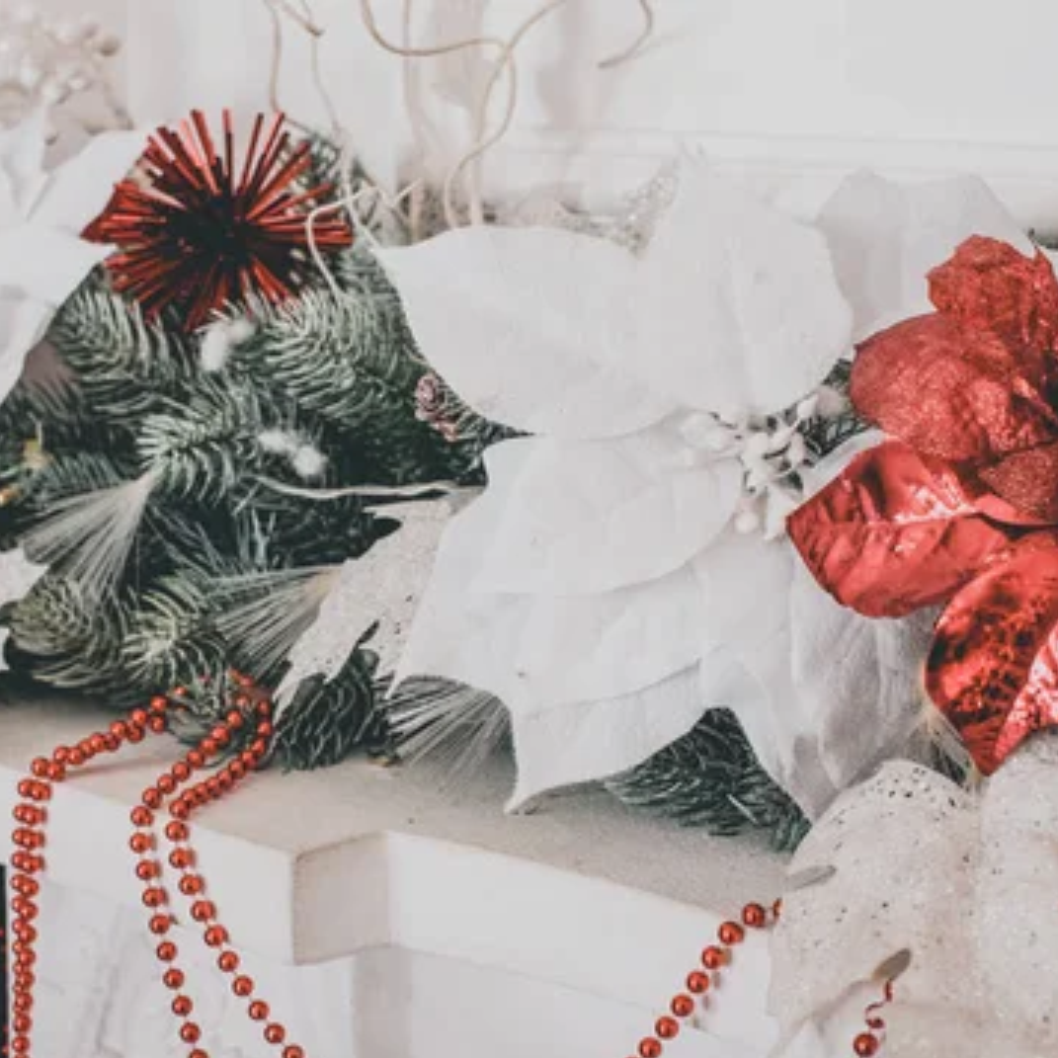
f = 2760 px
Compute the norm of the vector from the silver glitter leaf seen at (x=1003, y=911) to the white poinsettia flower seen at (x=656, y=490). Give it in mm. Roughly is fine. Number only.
190
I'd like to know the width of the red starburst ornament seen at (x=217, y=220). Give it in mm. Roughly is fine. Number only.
99
